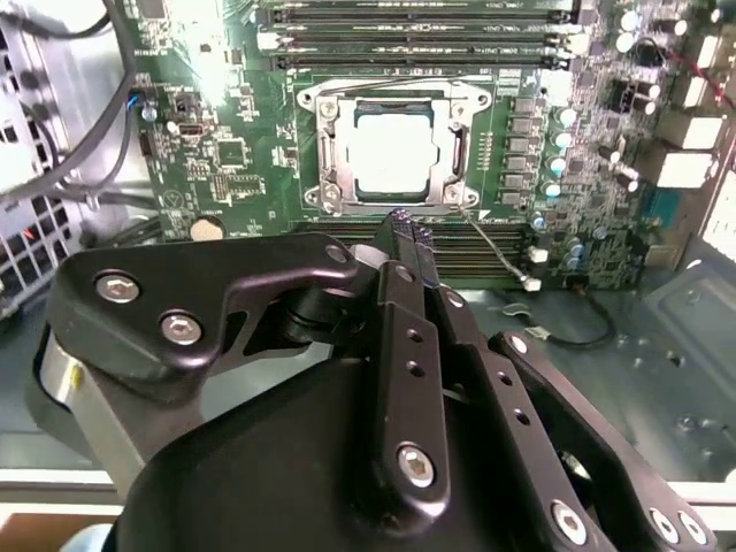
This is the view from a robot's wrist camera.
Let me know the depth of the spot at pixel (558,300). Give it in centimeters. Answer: Estimated at 29.1 centimeters.
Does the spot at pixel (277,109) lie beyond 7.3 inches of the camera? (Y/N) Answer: Y
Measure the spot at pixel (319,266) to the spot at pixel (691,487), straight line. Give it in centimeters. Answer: About 16.8 centimeters.
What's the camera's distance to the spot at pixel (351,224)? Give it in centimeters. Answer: I'd say 27.8 centimeters.
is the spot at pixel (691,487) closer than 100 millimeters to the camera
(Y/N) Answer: N
